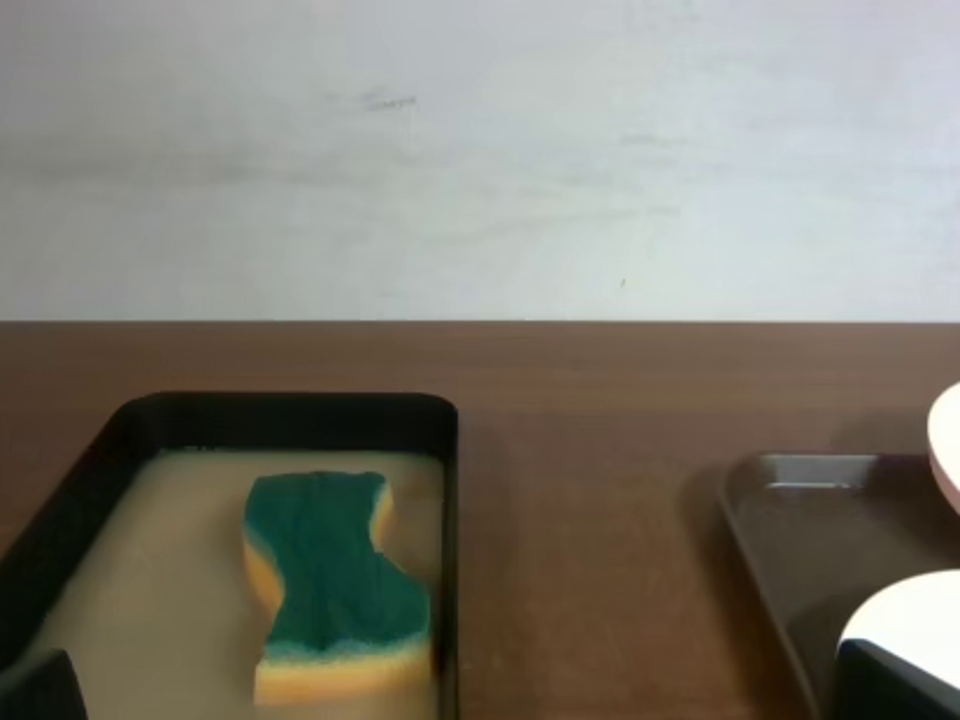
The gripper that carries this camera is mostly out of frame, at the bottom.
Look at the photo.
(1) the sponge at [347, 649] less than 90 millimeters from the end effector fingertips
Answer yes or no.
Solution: No
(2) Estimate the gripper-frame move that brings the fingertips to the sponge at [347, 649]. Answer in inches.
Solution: Move 1.6 inches left, 5.0 inches down and 5.6 inches forward.
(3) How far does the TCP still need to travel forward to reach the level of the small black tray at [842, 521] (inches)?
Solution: 10.3 inches forward.
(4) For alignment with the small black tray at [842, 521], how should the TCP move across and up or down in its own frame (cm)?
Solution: You'd move 20.1 centimeters right and 15.1 centimeters down.
